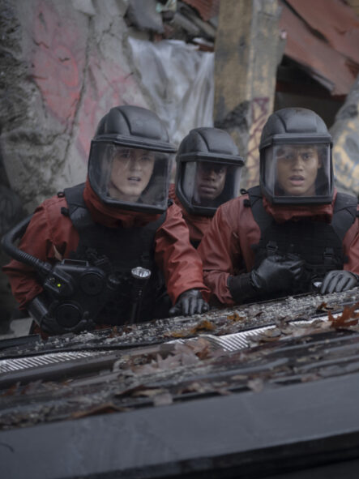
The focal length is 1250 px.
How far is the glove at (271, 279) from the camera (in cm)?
388.0
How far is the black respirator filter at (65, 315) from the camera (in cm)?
350.0
